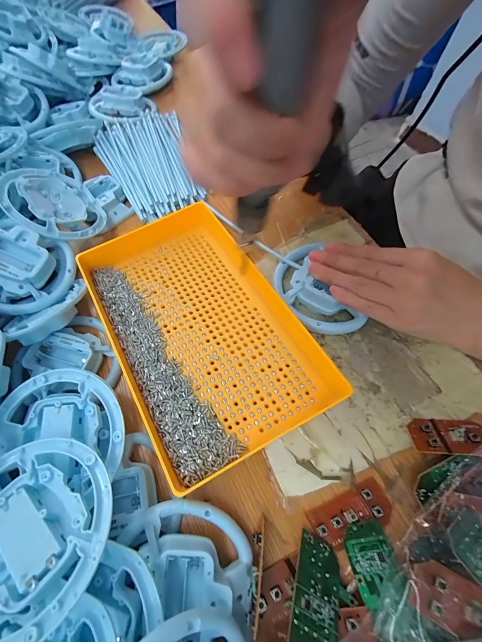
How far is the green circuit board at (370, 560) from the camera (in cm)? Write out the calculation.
Edges: (350, 524), (377, 605)
Real size ≈ 5.6 cm
Size in pixels = √((377 - 350)² + (605 - 524)²) = 85 px
Focal length ≈ 280 px
Depth = focal length × real size / size in pixels = 280 × 5.6 / 85 = 18.4 cm
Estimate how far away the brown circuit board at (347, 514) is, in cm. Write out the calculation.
Edges: (315, 534), (385, 494)
Real size ≈ 5.9 cm
Size in pixels = √((385 - 315)² + (534 - 494)²) = 81 px
Depth = focal length × real size / size in pixels = 280 × 5.9 / 81 = 20.4 cm
